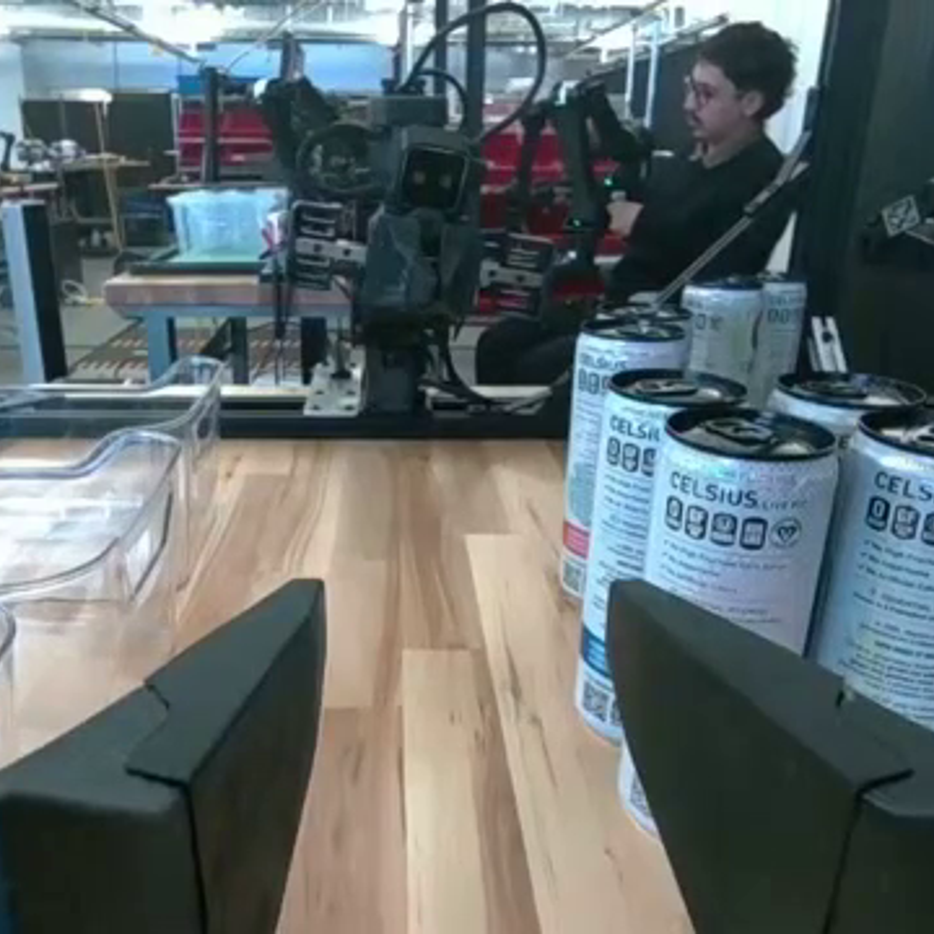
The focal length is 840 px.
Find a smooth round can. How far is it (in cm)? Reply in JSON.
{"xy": [745, 463], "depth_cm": 25.3}
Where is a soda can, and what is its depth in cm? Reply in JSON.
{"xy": [623, 341], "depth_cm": 42.6}
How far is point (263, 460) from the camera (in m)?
0.707
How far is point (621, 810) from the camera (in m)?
0.331
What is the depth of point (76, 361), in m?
3.692
